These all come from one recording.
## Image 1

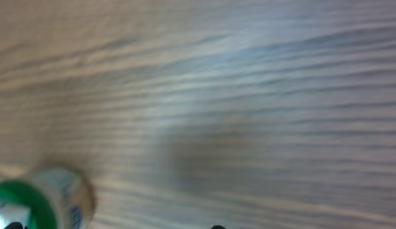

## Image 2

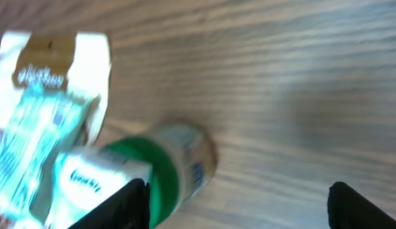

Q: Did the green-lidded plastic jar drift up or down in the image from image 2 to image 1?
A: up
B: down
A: B
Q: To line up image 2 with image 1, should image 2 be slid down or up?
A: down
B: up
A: A
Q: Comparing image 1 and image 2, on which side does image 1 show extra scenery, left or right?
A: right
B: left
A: A
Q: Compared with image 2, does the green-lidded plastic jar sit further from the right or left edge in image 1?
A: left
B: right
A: B
